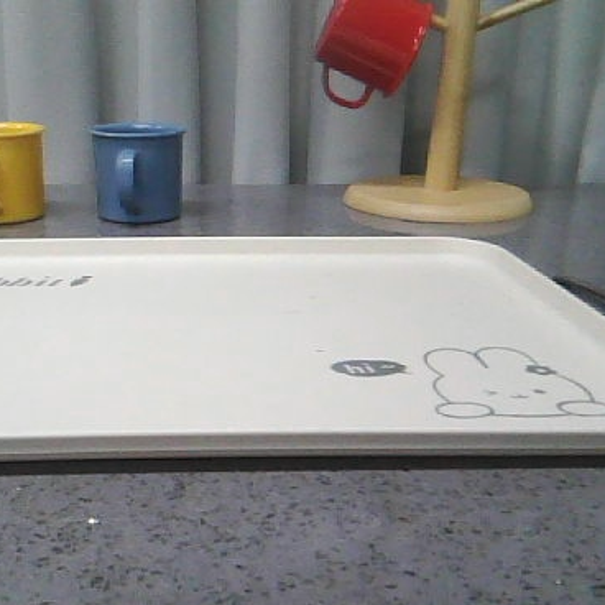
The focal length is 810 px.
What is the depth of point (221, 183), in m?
0.832
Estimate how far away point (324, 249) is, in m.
0.508
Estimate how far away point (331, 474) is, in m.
0.274
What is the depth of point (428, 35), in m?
0.627
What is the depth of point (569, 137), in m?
0.821
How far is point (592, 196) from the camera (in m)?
0.779
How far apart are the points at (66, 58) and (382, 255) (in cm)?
39.7
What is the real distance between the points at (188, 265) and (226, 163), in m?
0.355
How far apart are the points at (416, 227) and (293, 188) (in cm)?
24.5
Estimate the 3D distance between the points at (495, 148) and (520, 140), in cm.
4.6
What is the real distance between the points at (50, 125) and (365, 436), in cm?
58.7
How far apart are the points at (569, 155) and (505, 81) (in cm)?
11.0
